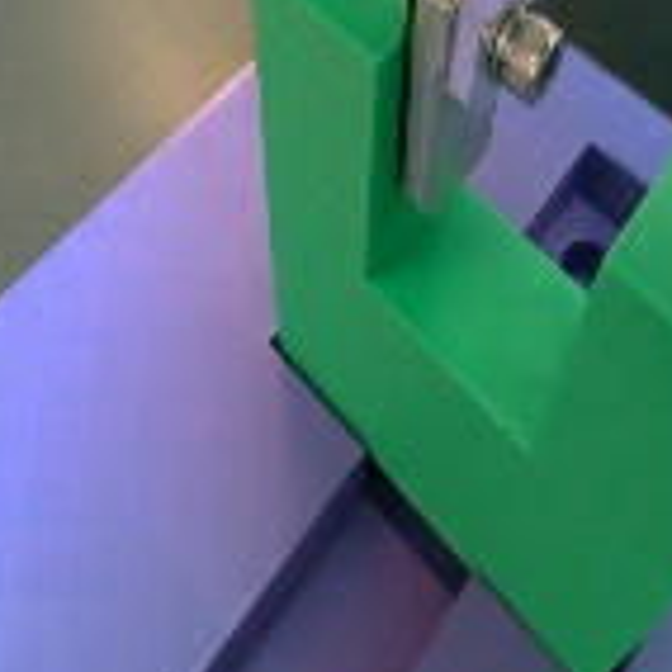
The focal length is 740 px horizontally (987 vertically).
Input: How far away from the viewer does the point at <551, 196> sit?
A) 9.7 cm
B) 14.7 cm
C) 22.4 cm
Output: C
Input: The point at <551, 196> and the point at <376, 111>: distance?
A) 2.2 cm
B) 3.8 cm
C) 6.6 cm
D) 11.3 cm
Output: D
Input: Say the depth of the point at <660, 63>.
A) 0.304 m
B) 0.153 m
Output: A
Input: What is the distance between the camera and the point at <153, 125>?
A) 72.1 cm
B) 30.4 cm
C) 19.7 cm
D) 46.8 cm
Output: B
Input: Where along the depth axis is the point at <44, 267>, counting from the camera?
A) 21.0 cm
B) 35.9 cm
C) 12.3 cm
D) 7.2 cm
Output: A
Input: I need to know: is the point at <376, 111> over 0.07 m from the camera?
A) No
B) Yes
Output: B
